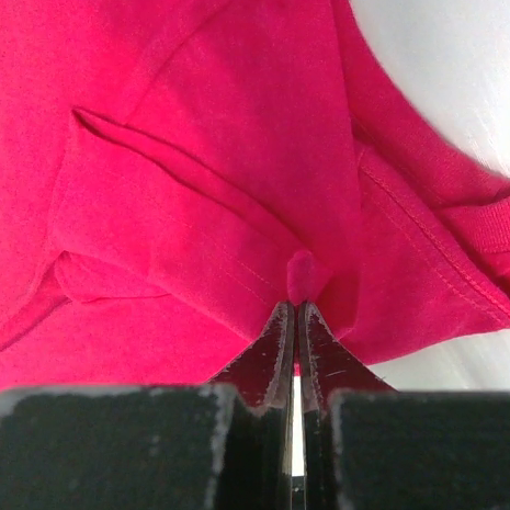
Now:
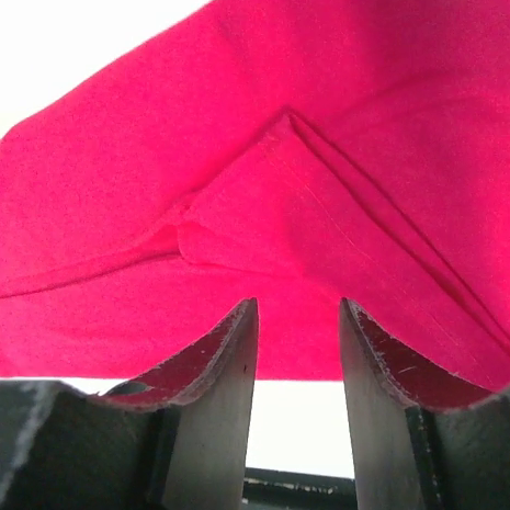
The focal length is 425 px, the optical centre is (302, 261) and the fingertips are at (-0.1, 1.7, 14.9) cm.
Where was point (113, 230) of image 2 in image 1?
[13, 282]
